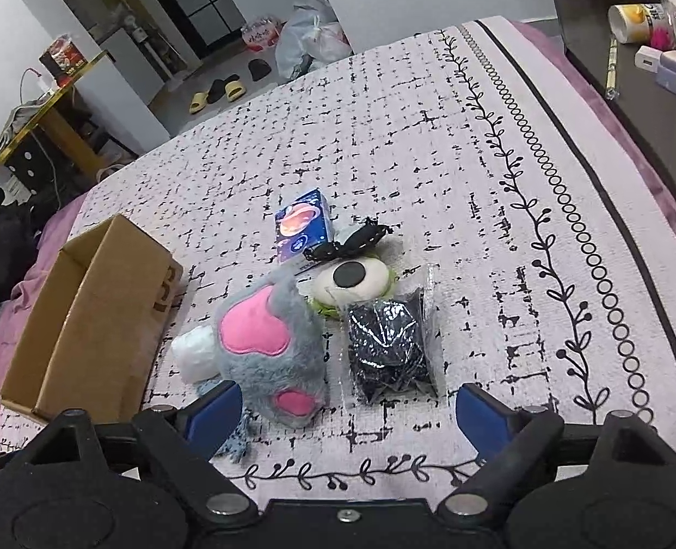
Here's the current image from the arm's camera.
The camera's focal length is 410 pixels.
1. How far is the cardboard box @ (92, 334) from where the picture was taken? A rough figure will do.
It's about 30 centimeters away.
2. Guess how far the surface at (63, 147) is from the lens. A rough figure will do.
Maybe 108 centimeters.
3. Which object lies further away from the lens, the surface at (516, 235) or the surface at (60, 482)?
The surface at (516, 235), it's more distant.
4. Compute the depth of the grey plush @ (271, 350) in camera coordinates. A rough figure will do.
That's 24 centimeters.
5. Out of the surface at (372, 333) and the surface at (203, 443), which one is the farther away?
The surface at (372, 333) is further away.
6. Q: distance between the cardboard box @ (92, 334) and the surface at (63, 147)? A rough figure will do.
It comes to 115 centimeters.
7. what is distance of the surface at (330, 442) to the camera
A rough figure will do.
25 centimeters.
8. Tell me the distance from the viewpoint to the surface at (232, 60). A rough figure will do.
Around 260 centimeters.
